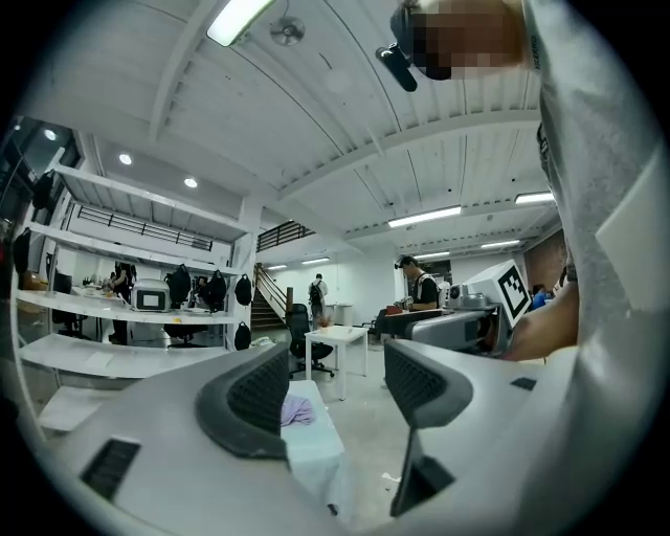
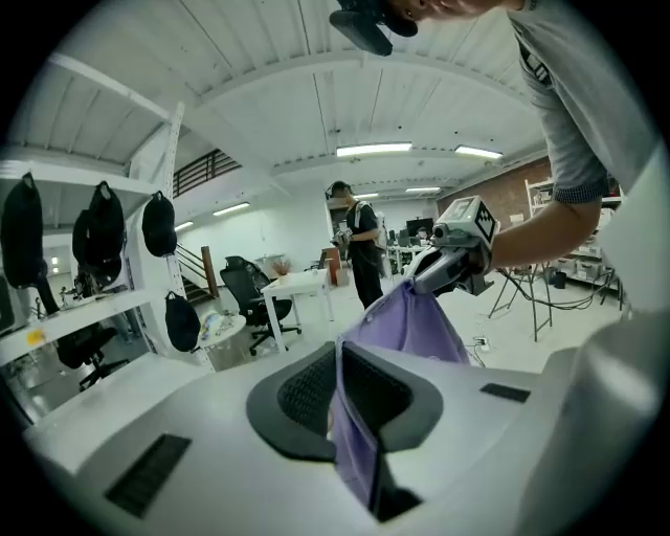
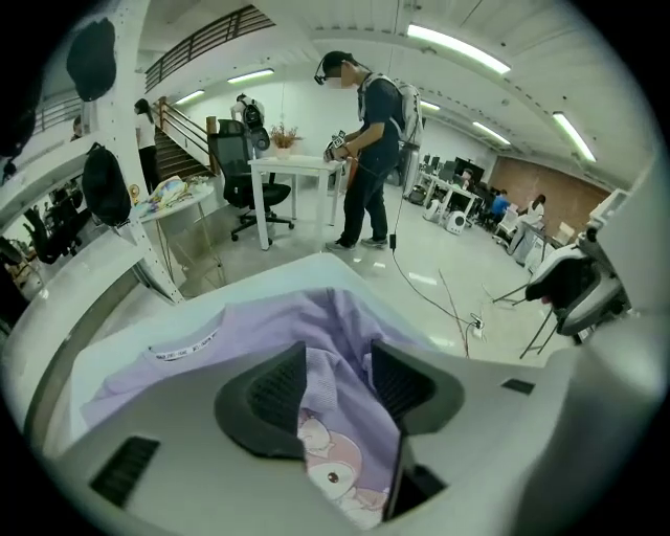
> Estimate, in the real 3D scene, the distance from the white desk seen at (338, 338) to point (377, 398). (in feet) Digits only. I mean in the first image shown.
2.9
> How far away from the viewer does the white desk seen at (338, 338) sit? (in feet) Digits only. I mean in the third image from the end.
5.6
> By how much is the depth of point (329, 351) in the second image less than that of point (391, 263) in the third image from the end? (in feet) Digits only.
14.2
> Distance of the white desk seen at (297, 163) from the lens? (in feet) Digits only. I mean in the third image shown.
2.9
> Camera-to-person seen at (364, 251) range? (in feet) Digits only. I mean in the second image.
4.6
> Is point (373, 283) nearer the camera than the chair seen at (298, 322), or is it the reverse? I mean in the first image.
chair seen at (298, 322)
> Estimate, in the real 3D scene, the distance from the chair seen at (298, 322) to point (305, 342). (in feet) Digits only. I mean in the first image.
1.3
